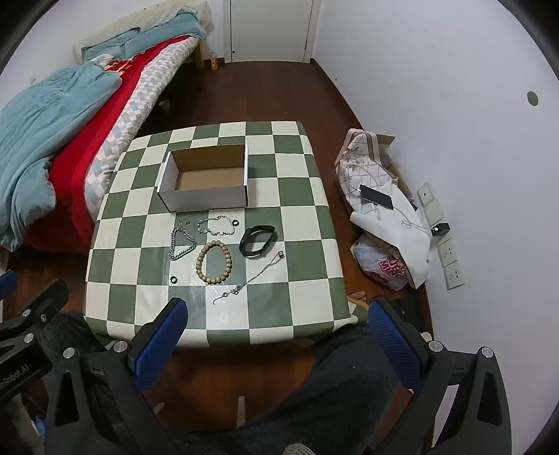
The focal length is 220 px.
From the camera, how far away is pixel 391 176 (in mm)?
845

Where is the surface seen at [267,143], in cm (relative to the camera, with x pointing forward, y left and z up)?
(52.1, 2.6, 24.5)

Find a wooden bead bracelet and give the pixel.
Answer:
(212, 263)

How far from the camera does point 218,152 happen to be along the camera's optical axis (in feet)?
1.41

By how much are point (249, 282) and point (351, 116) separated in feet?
4.54

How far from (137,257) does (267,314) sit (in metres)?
0.28

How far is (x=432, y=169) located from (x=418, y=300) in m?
0.57

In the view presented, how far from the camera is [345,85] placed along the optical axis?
1241mm

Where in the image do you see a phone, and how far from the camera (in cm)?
(376, 197), 76.7 cm

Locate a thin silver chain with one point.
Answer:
(252,278)

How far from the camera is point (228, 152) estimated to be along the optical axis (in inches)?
17.13

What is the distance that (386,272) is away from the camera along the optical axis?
708 mm

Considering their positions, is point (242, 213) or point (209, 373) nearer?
point (242, 213)

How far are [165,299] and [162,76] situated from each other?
3.625ft

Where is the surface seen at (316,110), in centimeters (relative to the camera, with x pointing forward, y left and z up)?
(132.5, -27.4, 90.5)

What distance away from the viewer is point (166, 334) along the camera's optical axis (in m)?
0.08

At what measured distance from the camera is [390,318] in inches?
3.26

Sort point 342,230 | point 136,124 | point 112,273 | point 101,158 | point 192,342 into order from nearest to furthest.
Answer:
point 192,342 < point 112,273 < point 101,158 < point 136,124 < point 342,230

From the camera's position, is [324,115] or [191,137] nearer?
[191,137]

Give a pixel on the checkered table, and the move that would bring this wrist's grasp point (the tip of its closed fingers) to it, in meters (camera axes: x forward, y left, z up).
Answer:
(300, 252), offset (0.274, -0.042, 0.010)

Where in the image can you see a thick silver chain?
[181,243]

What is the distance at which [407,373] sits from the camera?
6.1 cm

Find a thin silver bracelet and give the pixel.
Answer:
[215,226]
